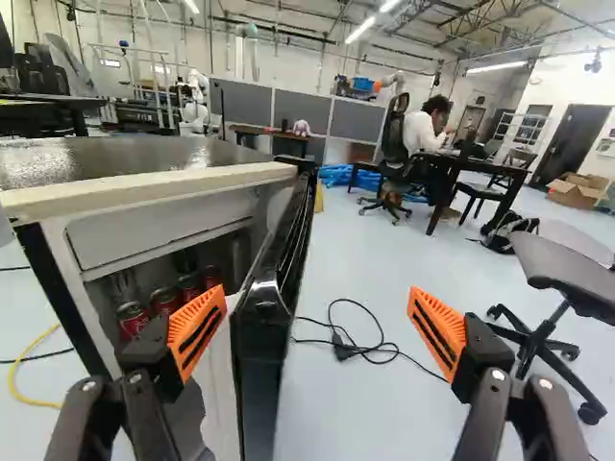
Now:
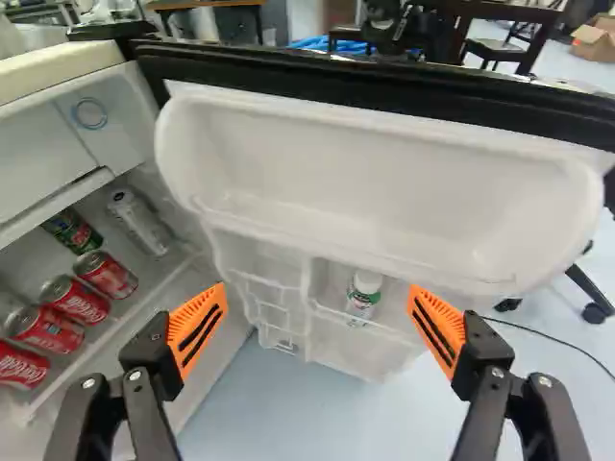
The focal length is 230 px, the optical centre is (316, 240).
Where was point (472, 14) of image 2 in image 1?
[460, 167]
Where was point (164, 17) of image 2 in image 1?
[238, 136]
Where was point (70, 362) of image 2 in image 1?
hidden
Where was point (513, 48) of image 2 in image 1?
[494, 191]
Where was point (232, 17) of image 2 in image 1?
[285, 144]
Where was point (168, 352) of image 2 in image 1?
on the gripper
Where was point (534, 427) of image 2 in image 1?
on the gripper
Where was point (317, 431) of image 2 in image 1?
out of view
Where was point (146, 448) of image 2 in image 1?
on the gripper
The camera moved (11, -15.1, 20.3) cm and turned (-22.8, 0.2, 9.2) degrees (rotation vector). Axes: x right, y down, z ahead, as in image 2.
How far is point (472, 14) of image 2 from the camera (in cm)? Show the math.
Same point in image 1: (460, 167)
Lens distortion: too large to triangulate
Depth by eye ≈ 142.0 cm
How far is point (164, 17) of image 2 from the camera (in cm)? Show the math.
Same point in image 1: (238, 136)
Lens distortion: too large to triangulate
Depth by eye ≈ 208.6 cm
